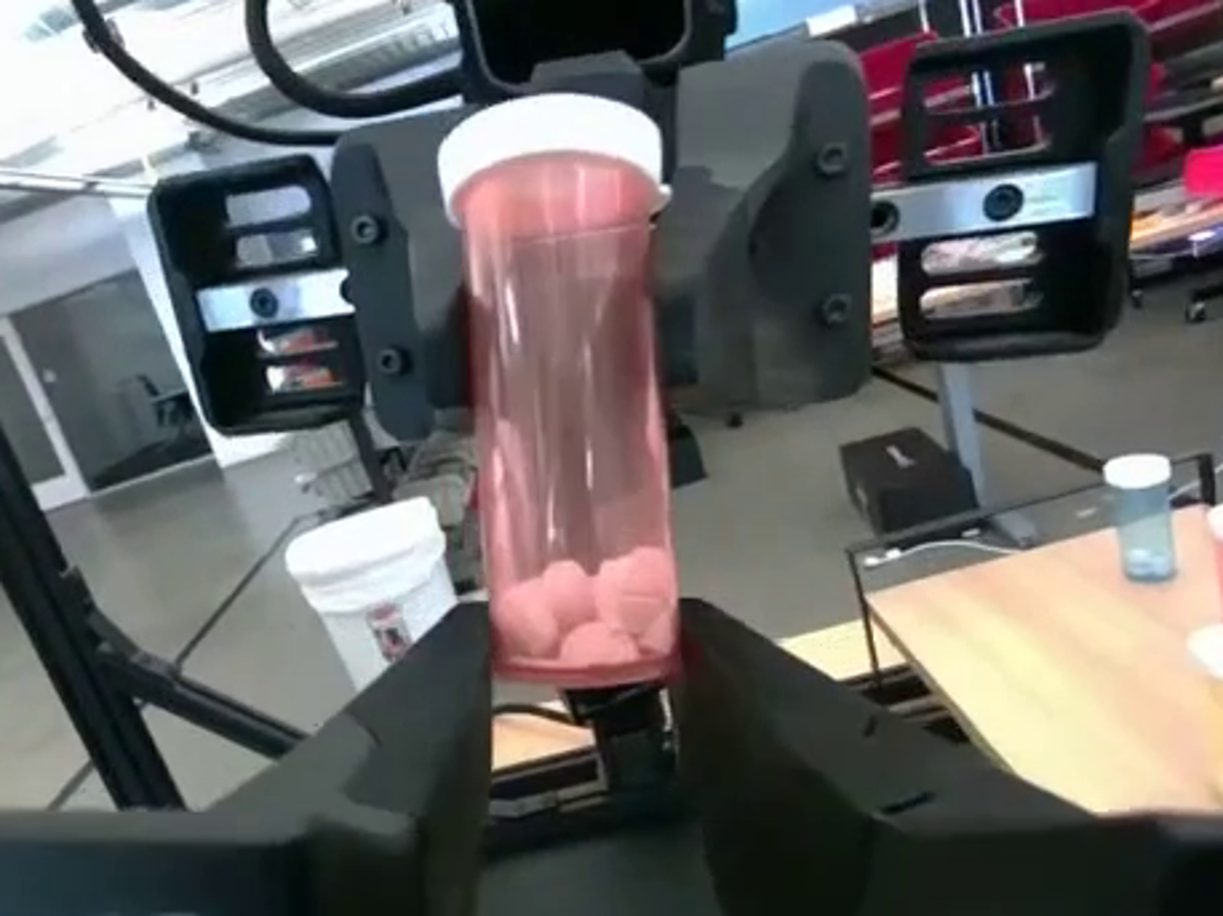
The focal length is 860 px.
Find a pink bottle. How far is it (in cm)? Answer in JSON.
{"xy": [551, 158], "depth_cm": 10.3}
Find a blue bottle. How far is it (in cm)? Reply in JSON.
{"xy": [1138, 471], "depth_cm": 42.5}
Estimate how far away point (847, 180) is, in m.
0.149
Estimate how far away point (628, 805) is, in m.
0.602
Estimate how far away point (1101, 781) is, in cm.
32.9
